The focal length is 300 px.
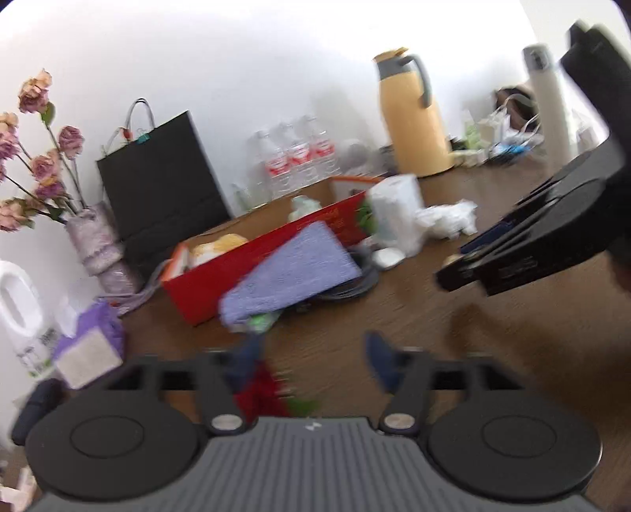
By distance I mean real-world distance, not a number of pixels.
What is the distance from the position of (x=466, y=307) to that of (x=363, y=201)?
0.207 meters

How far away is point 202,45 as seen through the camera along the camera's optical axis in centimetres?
56.6

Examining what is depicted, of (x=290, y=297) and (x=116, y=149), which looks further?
(x=116, y=149)

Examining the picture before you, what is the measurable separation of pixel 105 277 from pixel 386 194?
2.100 feet

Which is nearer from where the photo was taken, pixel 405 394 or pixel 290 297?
pixel 405 394

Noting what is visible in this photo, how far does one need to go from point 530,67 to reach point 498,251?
0.424m

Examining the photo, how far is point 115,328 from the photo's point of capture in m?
0.373

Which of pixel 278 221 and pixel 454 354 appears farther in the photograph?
pixel 278 221

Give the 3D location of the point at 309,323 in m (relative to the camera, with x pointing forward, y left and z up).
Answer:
(0.279, 0.005, -0.057)

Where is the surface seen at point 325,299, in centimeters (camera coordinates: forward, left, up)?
(29.0, -1.1, -3.5)

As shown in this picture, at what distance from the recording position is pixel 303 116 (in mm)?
686

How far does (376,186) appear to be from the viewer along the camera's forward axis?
323 mm

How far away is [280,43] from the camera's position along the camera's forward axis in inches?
24.57

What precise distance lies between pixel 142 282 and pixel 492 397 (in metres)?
0.743

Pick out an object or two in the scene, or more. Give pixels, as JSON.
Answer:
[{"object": "red artificial flower", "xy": [262, 389]}]

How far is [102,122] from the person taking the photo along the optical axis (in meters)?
0.544

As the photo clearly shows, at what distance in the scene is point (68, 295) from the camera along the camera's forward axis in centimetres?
62.7

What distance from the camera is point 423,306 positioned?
0.241m
